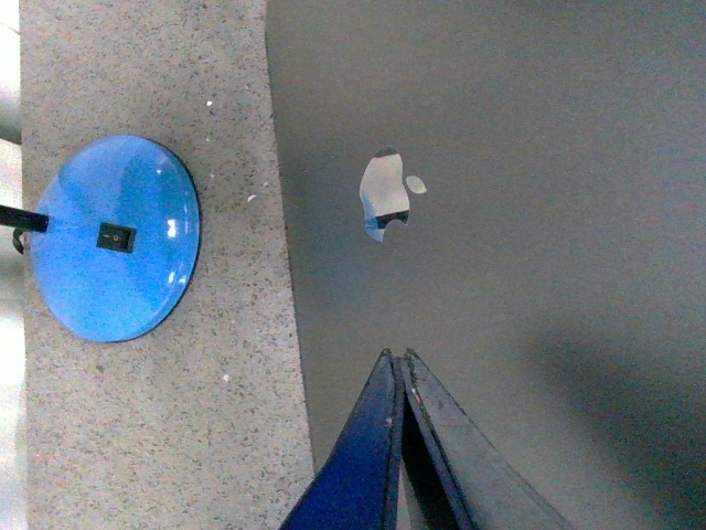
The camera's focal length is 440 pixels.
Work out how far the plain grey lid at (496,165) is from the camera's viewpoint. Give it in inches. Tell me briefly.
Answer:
Roughly 7.9 inches from the viewpoint.
